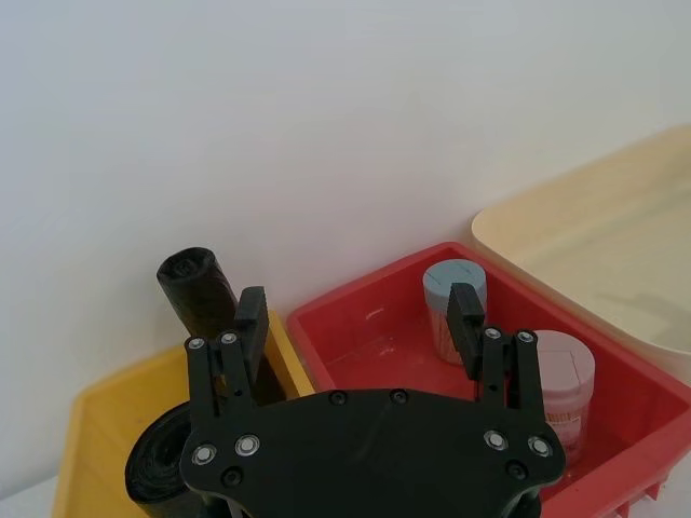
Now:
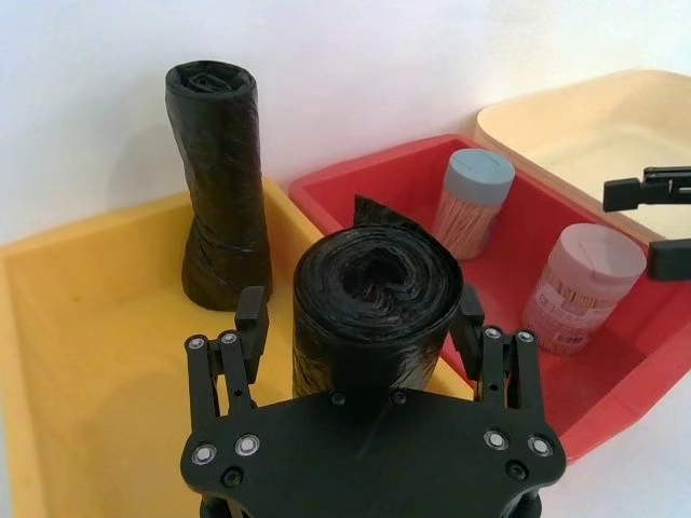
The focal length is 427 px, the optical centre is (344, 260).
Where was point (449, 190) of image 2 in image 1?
[431, 307]
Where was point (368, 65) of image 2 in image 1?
[341, 209]
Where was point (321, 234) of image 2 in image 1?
[300, 361]
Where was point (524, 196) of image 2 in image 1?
[506, 300]
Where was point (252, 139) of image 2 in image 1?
[223, 300]
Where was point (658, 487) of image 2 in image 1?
out of view
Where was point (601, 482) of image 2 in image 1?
out of view
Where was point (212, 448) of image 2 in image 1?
on the gripper
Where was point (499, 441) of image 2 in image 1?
on the gripper
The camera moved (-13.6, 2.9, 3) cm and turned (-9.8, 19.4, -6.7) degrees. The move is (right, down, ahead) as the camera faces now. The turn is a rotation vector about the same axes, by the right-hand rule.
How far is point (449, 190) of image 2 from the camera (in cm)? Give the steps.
Match in image 1: (431, 307)
Lens distortion: small
Without the rotation = (431, 307) rotated by (9.8, -19.4, 6.7) degrees = (283, 234)
Parallax in x = 283 - 449 = -166 px
Pixels from centre = 283 - 344 = -61 px
Depth = (focal length · move right - pixels from centre · move ahead) / parallax = (427 · (-13.6) - (-61) · 3) / (-166) = (-5807.2 - (-183)) / (-166) = -5624.2 / (-166) = 33.9 cm
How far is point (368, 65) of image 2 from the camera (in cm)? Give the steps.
Match in image 1: (341, 209)
Lens distortion: small
Without the rotation = (341, 209) rotated by (9.8, -19.4, 6.7) degrees = (199, 117)
Parallax in x = 199 - 368 = -169 px
Pixels from centre = 199 - 344 = -145 px
Depth = (focal length · move right - pixels from centre · move ahead) / parallax = (427 · (-13.6) - (-145) · 3) / (-169) = (-5807.2 - (-435)) / (-169) = -5372.2 / (-169) = 31.8 cm
